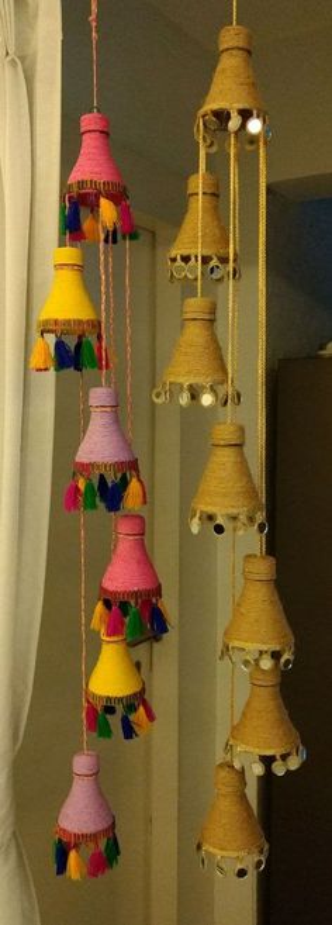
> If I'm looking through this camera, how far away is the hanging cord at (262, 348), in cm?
About 124.3 centimetres from the camera.
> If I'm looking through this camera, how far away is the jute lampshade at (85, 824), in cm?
About 128.4 centimetres from the camera.
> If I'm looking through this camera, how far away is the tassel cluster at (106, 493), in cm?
About 125.1 centimetres from the camera.
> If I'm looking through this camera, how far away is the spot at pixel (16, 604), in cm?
About 138.9 centimetres from the camera.
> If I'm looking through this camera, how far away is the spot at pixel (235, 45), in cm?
About 123.5 centimetres from the camera.
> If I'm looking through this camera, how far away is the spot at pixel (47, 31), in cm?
About 135.4 centimetres from the camera.
